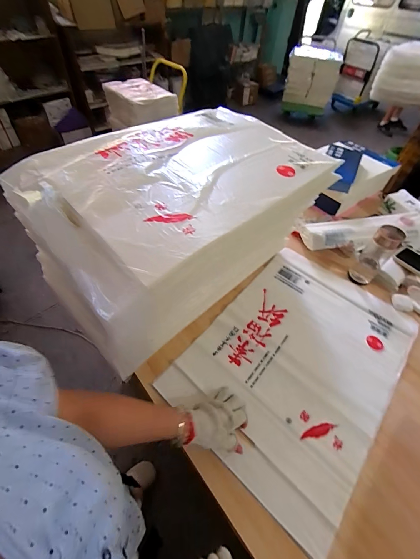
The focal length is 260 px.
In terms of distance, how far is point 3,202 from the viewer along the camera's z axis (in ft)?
6.51

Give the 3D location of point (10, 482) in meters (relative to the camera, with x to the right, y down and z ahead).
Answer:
(-0.160, 0.161, 0.218)

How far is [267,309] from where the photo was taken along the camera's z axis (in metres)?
0.73

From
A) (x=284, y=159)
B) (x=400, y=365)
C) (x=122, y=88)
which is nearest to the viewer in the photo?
(x=284, y=159)

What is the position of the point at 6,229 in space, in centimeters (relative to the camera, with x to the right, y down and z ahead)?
(-155.9, -39.0, 194.5)

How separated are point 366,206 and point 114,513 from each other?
119.7cm

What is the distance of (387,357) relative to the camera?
67.5 cm

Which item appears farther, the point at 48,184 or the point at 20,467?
the point at 48,184

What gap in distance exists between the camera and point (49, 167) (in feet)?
1.52

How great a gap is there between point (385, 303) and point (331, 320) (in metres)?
0.18

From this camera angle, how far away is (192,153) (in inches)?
20.93

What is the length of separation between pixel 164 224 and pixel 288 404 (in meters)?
0.46

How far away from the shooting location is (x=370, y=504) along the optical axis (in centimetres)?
50.7

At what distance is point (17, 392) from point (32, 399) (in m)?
0.02

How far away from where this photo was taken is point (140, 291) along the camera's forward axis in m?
0.35

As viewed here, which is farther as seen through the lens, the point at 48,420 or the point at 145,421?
the point at 145,421

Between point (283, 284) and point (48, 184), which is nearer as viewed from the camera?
point (48, 184)

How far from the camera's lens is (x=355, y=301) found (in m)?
0.77

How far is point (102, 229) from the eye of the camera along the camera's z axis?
1.281ft

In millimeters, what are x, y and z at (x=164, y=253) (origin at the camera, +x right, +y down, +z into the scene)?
(-67, -40, 376)

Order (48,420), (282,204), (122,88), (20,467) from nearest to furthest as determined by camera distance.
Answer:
(20,467), (48,420), (282,204), (122,88)

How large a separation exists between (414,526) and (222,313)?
49.9 cm

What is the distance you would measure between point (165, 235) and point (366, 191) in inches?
37.16
